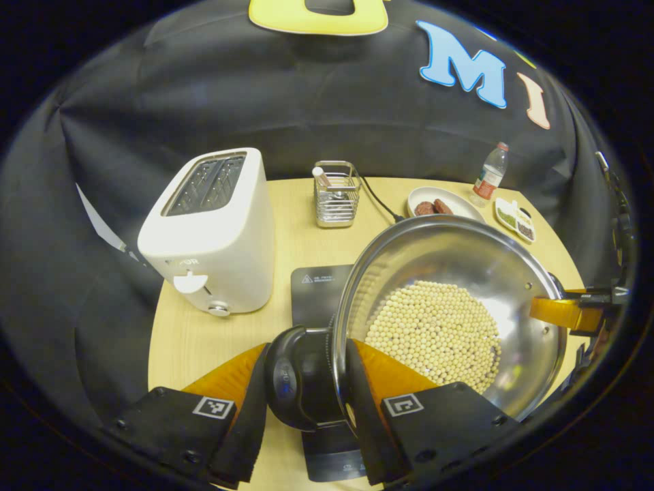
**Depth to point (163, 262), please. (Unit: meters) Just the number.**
0.150

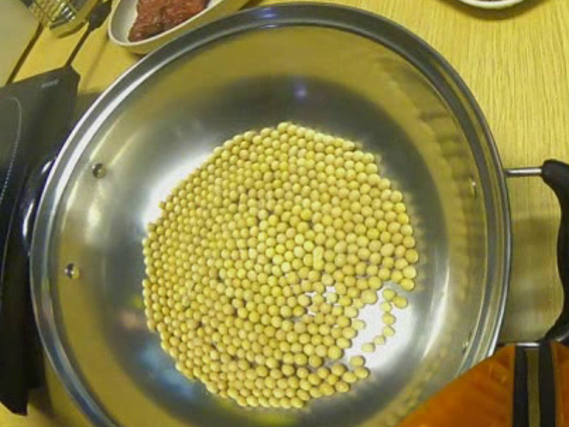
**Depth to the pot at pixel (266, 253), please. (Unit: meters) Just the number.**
0.251

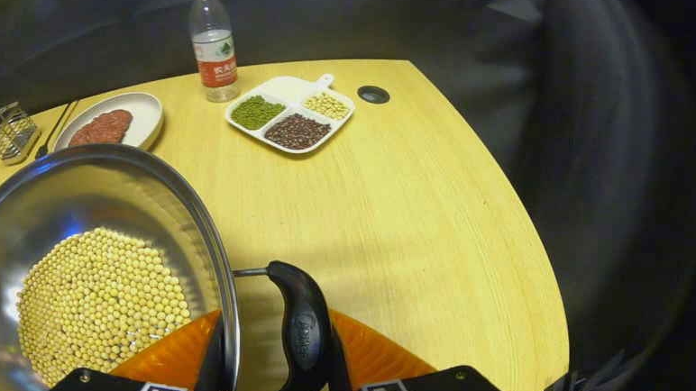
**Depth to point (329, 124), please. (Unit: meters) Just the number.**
0.385

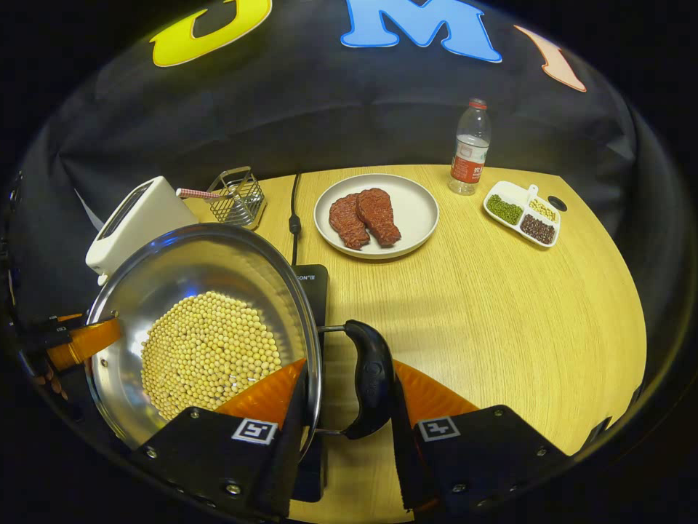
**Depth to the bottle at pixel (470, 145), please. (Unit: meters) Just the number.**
0.324

